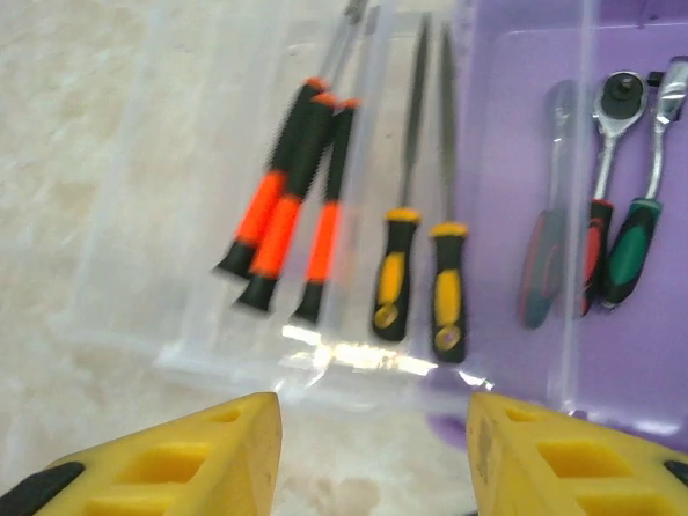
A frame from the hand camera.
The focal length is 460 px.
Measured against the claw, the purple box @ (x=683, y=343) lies right.
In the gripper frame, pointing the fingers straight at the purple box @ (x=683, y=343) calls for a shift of 16.5 cm to the right and 7.8 cm down.
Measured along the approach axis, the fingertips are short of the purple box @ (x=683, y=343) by 12.2 cm.
